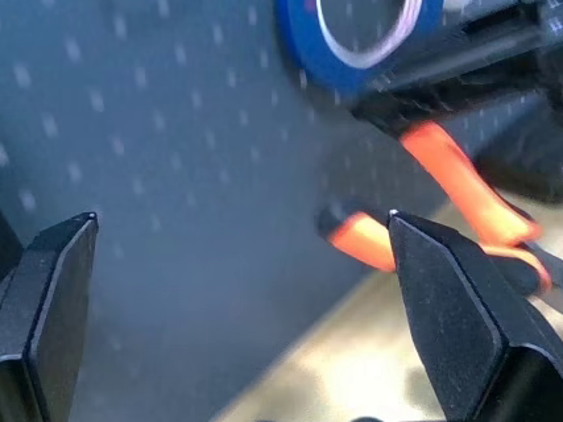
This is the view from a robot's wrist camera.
Q: Okay, how far behind the point at [95, 335] does the point at [462, 133] sit, in inches? A rough figure will do.
A: approx. 8 inches
Q: I'd like the distance from the camera to the point at [27, 305]. (Unit: inches) A rough figure will do.
A: approx. 3 inches
Q: Which is farther from the spot the photo was taken from, the point at [438, 210] or the point at [499, 401]?
A: the point at [438, 210]
Q: Check which of the point at [491, 318] and the point at [313, 209] is farther from the camera.
A: the point at [313, 209]
Q: what's the real distance the point at [313, 209] to the point at [499, 401]
(Unit: inches) A rough figure will do.
A: approx. 10 inches
